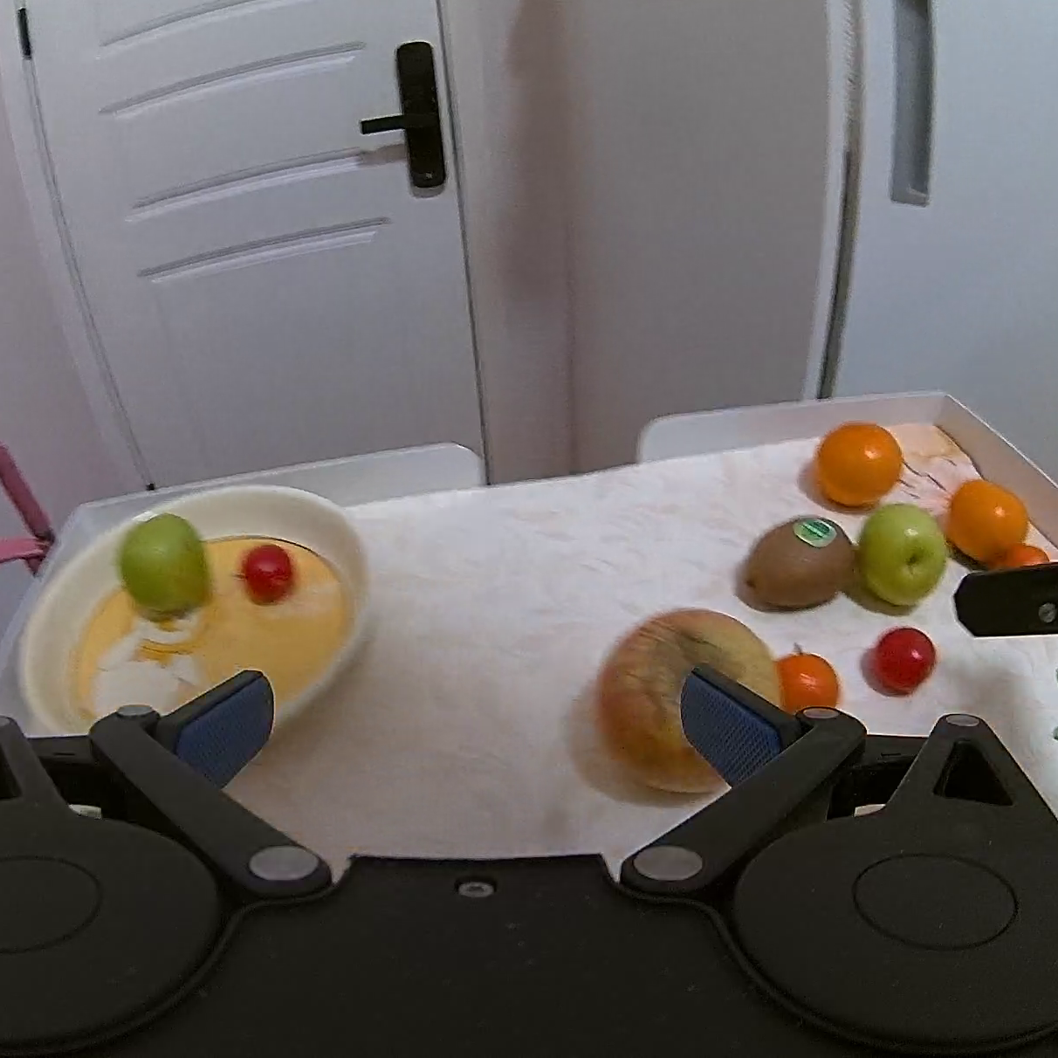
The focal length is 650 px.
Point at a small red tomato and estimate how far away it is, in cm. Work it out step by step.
Pixel: (268, 573)
Edges: (255, 546), (282, 601)
Size in pixels = √((282 − 255)² + (601 − 546)²) = 61 px
Real size ≈ 3.4 cm
Depth = focal length × real size ÷ size in pixels = 650 × 3.4 ÷ 61 = 36.2 cm
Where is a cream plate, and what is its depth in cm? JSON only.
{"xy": [50, 611], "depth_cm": 31.4}
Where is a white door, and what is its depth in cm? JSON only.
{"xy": [275, 185], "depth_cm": 102.8}
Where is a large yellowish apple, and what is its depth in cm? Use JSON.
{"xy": [645, 692], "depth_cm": 21.9}
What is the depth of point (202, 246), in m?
1.072
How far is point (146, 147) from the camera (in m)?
0.934
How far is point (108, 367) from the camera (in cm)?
117.4
